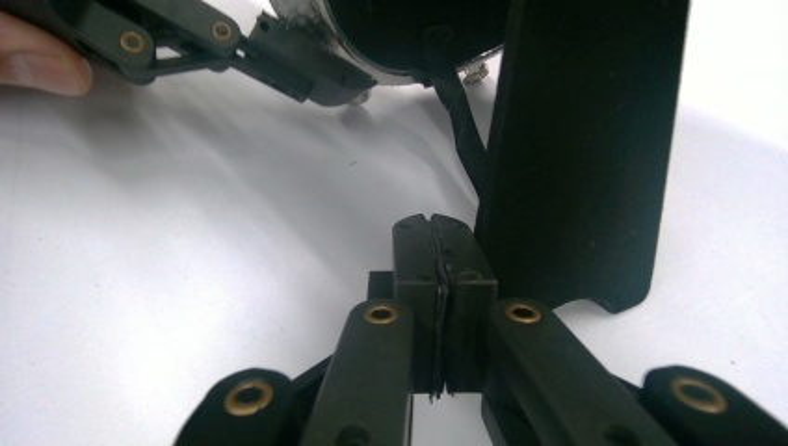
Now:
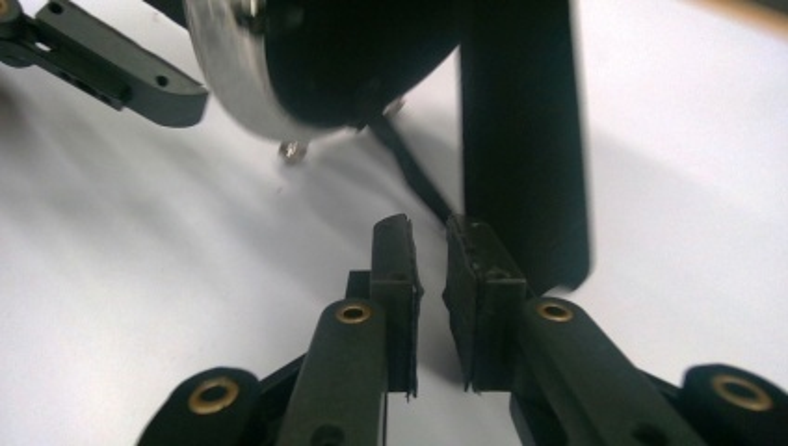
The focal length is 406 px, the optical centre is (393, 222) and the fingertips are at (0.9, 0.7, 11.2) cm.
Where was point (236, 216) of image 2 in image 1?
[303, 181]
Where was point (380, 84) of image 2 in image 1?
[453, 36]
